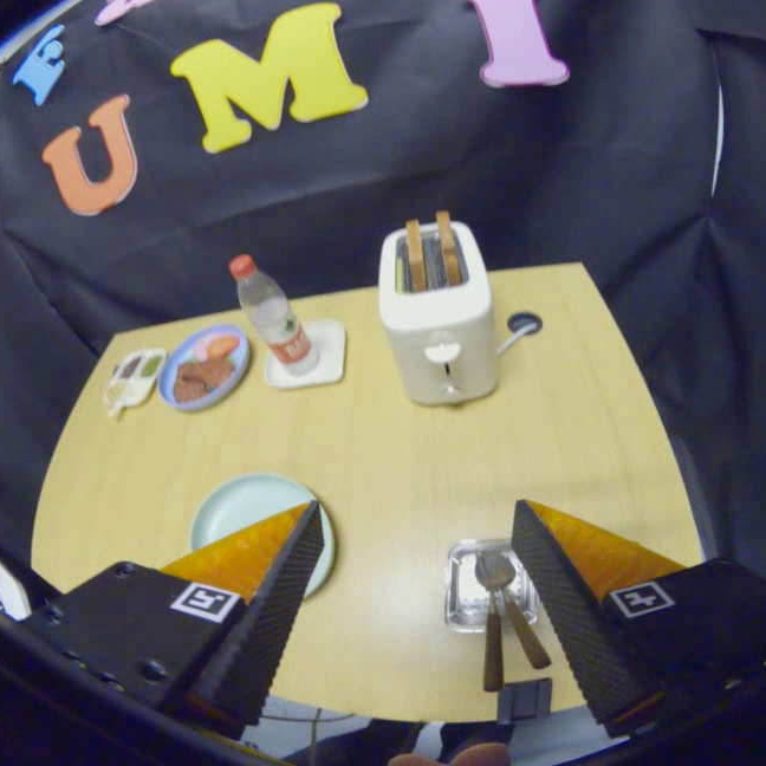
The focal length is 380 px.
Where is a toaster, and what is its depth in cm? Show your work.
Pixel: (437, 323)
Endpoints: (385, 328), (492, 295)
Size in the image = √((492 - 385)² + (328 - 295)²) = 112 px
Real size ≈ 11.7 cm
Distance from the camera = focal length × real size / size in the image = 380 × 11.7 / 112 = 39.7 cm
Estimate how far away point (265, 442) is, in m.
0.489
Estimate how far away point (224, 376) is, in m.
0.569
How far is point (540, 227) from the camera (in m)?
0.719
